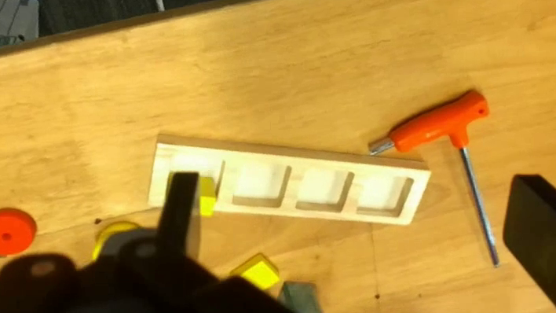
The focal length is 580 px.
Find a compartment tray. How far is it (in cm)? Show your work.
Position in the image: (293, 185)
Opposite edges: (152, 170), (423, 197)
Size in pixels = √((423 − 152)² + (197 − 170)²) = 272 px
True size ≈ 21.5 cm
Depth = focal length × true size ÷ size in pixels = 580 × 21.5 ÷ 272 = 45.8 cm
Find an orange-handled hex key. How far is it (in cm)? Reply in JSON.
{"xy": [439, 123], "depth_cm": 42.9}
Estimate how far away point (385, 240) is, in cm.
49.6
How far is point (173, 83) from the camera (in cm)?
39.7
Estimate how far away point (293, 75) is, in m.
0.408
